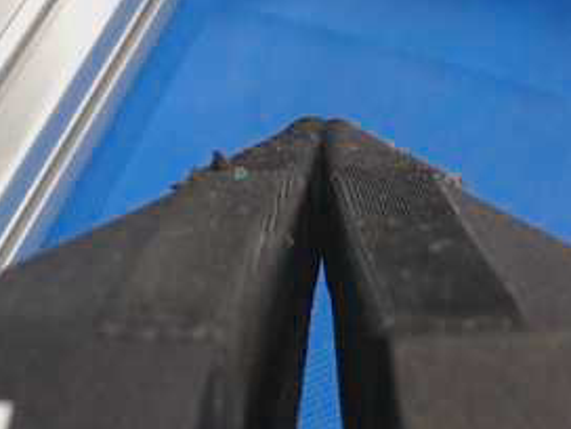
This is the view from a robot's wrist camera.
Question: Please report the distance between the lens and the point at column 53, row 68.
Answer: Roughly 25.1 cm.

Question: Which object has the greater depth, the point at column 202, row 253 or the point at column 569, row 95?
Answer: The more distant is the point at column 569, row 95.

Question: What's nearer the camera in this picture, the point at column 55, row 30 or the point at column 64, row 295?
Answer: The point at column 64, row 295 sits closer.

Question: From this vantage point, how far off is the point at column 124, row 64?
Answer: About 27.5 cm.

